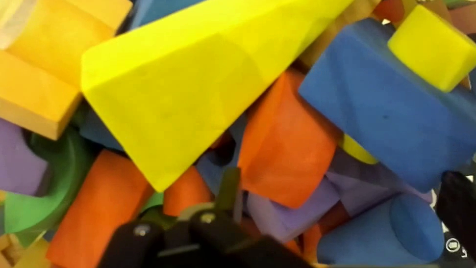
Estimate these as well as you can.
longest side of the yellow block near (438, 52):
36 mm
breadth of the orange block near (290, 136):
46 mm
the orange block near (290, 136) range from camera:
167 mm
